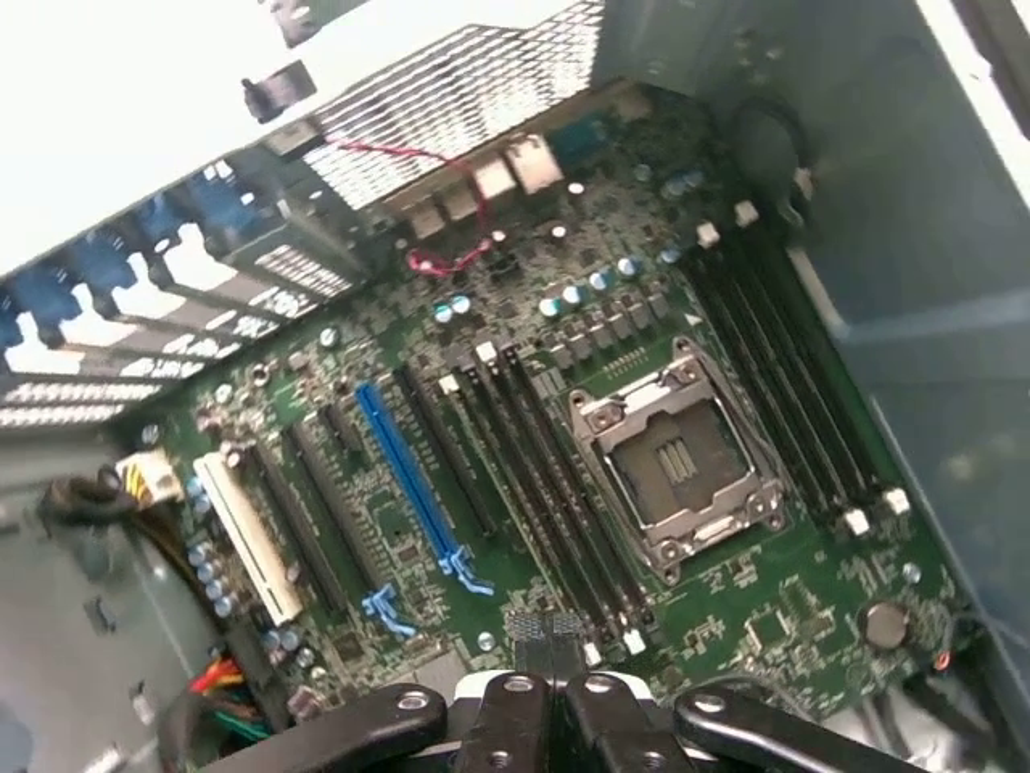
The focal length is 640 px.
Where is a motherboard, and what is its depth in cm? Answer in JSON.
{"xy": [602, 430], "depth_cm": 29.8}
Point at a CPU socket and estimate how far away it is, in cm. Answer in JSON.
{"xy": [678, 450], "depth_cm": 30.1}
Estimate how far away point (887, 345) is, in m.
0.262
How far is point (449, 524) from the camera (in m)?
0.306
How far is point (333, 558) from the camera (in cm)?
30.8
